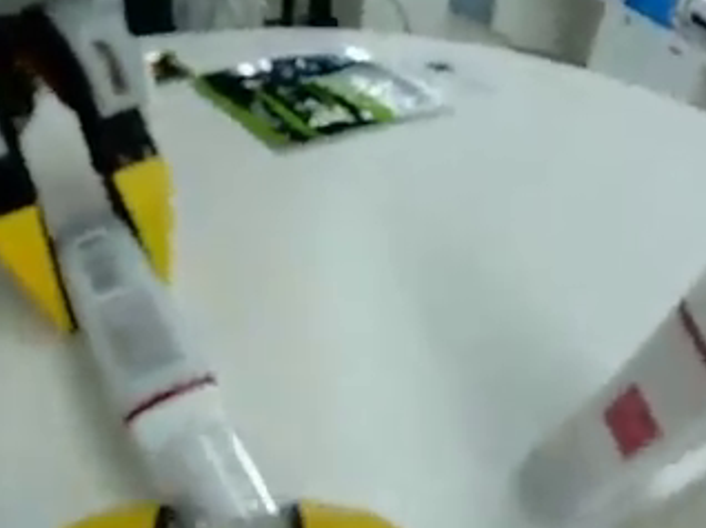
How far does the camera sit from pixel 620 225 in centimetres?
26.6

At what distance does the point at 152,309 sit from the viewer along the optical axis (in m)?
0.124

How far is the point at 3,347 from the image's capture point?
134 millimetres

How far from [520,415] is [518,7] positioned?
11.345ft

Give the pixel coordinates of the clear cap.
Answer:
(223,475)

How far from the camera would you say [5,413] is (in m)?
0.117

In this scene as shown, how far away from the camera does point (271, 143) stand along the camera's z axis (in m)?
0.251

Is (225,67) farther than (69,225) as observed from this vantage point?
Yes

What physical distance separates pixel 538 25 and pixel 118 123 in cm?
350.4

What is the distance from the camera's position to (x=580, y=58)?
2.928 meters

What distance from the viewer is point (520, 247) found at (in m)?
0.225

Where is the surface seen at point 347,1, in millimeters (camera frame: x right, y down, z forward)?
(39, -1075, 1702)

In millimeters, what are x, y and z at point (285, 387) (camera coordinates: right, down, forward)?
(-22, 41, 149)

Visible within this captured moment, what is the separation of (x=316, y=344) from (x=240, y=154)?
127mm

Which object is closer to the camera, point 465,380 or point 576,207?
point 465,380

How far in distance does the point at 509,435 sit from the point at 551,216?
14.5cm

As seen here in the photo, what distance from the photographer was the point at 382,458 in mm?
138

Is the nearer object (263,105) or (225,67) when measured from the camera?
(263,105)
